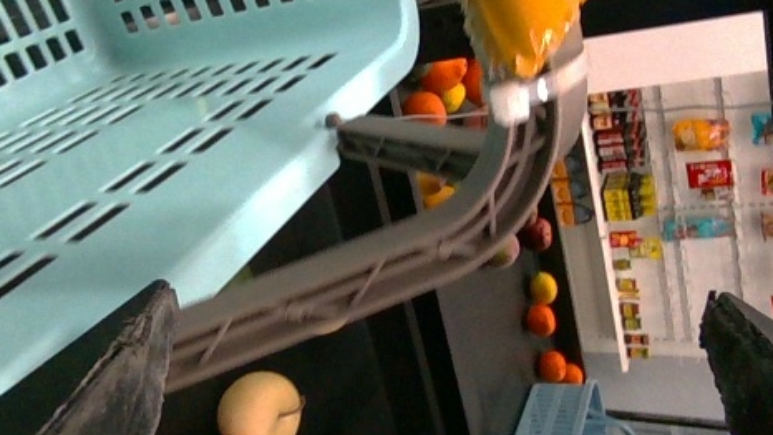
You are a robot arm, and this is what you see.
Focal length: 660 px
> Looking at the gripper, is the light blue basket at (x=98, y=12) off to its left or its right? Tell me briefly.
Confirmed: left.
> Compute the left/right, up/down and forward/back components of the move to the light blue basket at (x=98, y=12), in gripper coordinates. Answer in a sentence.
It's 17.4 cm to the left, 4.6 cm down and 30.6 cm forward.
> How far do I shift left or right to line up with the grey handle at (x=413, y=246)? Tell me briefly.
Looks like 1 millimetre left.
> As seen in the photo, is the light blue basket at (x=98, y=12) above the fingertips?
Yes.
